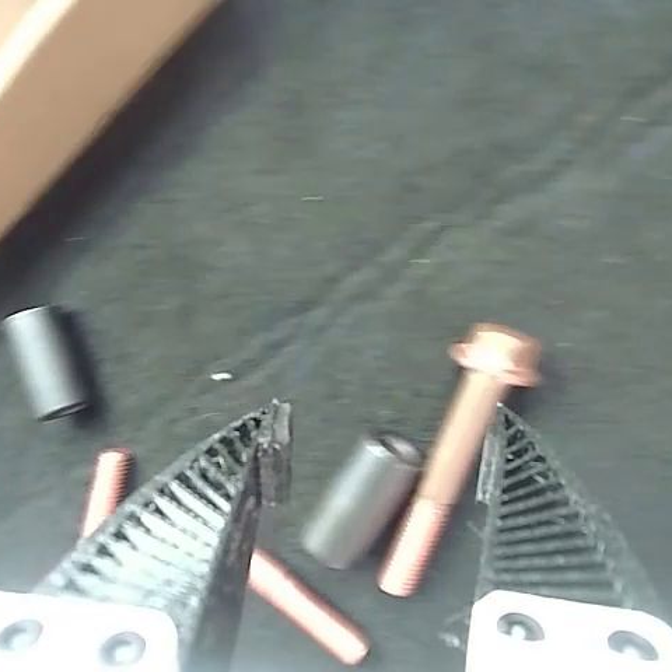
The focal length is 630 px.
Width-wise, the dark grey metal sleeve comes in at 2.0 centimeters.
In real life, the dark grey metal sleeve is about 4.4 centimeters long.
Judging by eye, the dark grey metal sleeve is 17.5 centimeters from the camera.
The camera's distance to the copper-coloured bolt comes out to 16.4 centimeters.
